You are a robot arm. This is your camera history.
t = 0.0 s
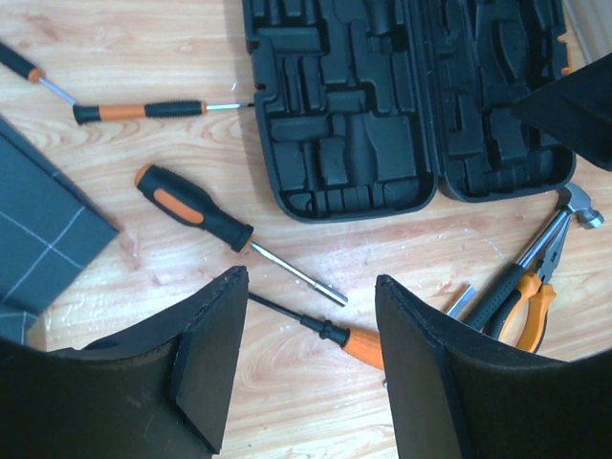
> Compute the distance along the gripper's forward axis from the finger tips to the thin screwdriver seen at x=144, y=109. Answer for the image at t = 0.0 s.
17.3 cm.
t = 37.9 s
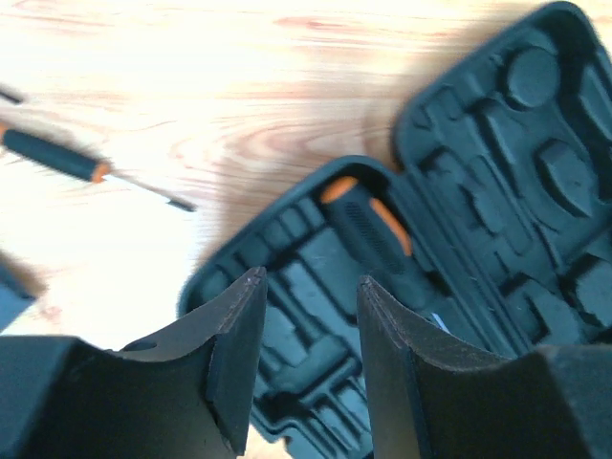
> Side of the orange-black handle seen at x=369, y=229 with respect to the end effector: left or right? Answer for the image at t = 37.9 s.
Right, judging by the image.
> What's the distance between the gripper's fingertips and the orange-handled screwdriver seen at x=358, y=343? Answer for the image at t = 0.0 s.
18.8 cm, roughly.
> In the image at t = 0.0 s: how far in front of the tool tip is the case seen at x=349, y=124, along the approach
About 19.1 cm, forward only.
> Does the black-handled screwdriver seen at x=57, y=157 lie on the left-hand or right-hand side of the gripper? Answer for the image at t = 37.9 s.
Left.
